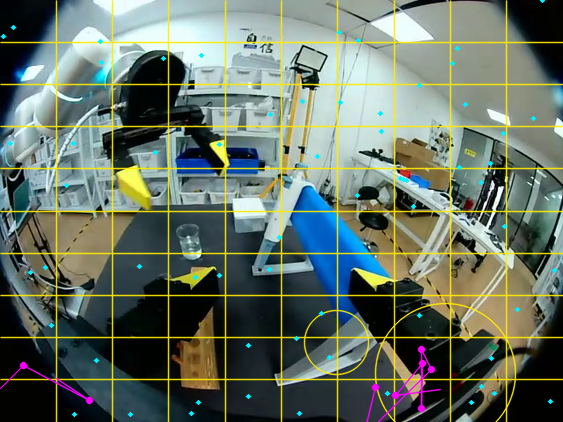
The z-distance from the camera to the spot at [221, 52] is 5 feet.
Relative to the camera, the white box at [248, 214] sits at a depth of 2 feet.
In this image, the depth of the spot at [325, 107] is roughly 7 feet.
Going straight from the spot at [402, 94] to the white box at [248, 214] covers 11 feet.
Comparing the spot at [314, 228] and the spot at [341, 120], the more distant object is the spot at [341, 120].
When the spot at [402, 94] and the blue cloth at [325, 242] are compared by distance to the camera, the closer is the blue cloth at [325, 242].
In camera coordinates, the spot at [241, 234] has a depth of 2 feet.
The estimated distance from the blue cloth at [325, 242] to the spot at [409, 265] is 7 feet.
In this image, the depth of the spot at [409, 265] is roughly 5 feet.
